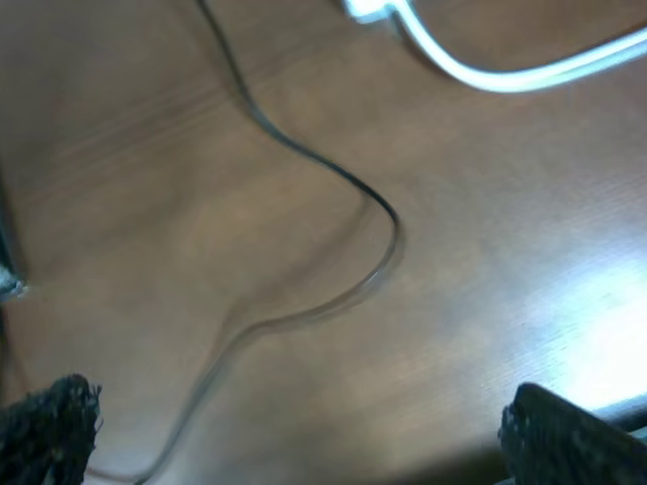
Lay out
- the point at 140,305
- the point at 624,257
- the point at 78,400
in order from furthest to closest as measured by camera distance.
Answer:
the point at 140,305 → the point at 624,257 → the point at 78,400

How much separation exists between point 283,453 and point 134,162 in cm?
25.2

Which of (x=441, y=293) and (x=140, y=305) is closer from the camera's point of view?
(x=441, y=293)

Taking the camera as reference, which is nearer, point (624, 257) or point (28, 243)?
point (624, 257)

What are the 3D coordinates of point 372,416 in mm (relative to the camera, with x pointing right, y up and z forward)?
(36, -127, 321)

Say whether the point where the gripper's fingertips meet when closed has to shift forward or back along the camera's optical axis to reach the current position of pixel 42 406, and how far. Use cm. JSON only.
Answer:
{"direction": "back", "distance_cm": 2.0}

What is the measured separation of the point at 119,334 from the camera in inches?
13.38

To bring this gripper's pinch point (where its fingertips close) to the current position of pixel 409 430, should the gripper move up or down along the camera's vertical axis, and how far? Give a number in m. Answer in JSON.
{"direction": "down", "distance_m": 0.101}

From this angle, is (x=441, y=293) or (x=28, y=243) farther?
(x=28, y=243)

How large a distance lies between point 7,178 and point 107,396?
0.652 feet

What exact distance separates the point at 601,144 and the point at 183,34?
317 mm

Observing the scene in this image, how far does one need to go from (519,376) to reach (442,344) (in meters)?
0.057

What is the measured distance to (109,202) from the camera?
0.341 metres

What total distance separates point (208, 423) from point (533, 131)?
12.64 inches

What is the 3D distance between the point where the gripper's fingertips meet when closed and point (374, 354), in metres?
0.235

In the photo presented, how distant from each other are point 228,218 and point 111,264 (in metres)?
0.103

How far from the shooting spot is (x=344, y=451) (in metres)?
0.323

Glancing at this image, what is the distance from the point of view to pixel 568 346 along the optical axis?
12.15 inches

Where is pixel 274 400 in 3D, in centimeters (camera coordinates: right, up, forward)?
(-3.7, -11.9, 32.8)

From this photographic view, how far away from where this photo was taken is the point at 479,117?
1.031ft

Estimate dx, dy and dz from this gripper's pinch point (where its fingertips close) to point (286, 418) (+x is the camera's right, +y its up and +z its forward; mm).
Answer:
(-24, -97, 232)

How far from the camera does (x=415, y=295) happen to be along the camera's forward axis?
0.318 m

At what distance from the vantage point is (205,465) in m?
0.333

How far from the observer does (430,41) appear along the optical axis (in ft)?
1.009

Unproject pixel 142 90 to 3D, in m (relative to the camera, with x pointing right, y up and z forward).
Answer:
(-0.144, 0.120, 0.339)

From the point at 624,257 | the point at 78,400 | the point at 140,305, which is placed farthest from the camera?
the point at 140,305

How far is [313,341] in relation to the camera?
32.5cm
